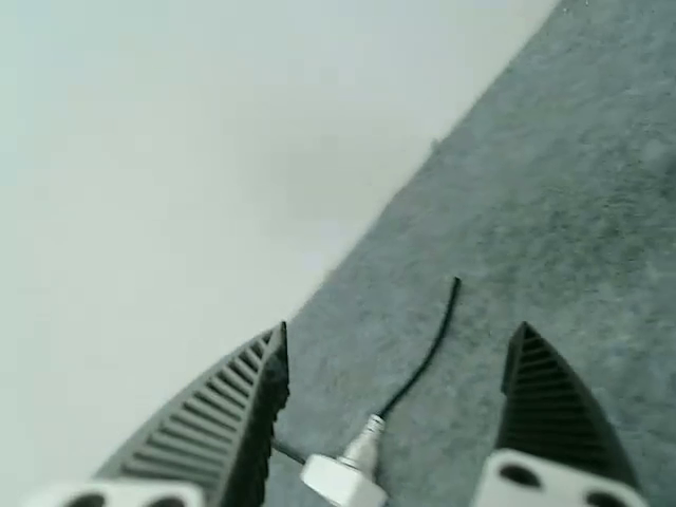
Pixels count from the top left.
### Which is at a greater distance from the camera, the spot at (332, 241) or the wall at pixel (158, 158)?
The spot at (332, 241), I'd say.

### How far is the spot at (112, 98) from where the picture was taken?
38.5 centimeters, roughly.

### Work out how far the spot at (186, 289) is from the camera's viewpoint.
It's about 43.1 centimeters away.

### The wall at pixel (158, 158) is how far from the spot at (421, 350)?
Roughly 26.8 centimeters in a straight line.

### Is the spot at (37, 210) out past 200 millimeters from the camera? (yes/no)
yes

